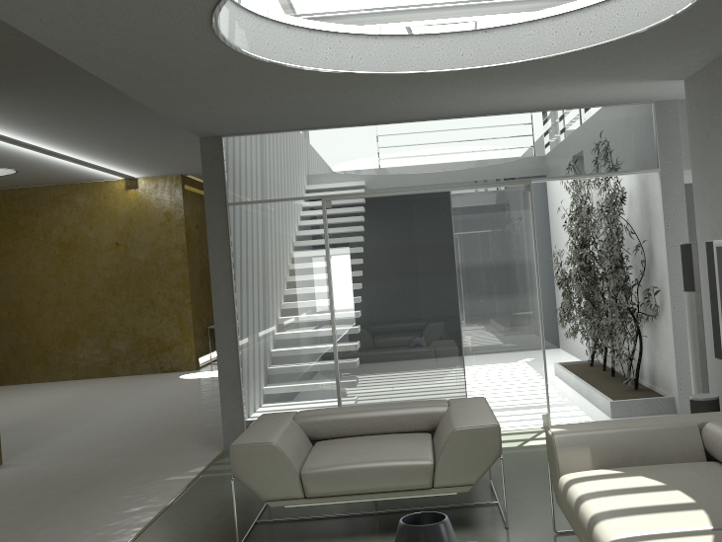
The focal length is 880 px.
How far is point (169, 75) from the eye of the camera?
5.25 m

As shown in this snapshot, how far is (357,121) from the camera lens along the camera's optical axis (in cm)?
734

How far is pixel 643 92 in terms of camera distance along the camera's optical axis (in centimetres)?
690

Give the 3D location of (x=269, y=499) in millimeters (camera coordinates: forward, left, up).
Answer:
(4780, 494, -1233)

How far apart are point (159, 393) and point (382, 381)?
219 inches

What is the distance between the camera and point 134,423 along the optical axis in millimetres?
9661

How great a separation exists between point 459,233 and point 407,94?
1540mm

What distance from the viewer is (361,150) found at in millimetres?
7495

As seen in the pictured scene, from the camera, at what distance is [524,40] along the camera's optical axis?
5.46 m

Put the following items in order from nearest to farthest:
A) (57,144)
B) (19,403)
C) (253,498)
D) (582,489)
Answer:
(582,489) → (253,498) → (57,144) → (19,403)

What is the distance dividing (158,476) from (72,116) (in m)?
4.27

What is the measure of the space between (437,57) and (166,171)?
9441 mm

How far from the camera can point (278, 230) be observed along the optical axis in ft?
24.7

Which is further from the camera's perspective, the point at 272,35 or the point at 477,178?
the point at 477,178

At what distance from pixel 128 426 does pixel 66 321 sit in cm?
612

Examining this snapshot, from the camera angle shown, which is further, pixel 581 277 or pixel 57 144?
pixel 57 144

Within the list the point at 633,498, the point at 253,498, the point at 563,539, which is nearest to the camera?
the point at 633,498

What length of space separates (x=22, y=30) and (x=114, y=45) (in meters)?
0.49

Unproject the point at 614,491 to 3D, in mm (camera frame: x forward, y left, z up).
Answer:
(3708, -1087, -943)

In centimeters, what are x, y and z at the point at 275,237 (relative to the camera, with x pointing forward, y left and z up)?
(755, 73, 29)

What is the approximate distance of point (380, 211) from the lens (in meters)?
7.45

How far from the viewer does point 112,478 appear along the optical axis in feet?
22.7

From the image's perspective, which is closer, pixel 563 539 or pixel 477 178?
pixel 563 539
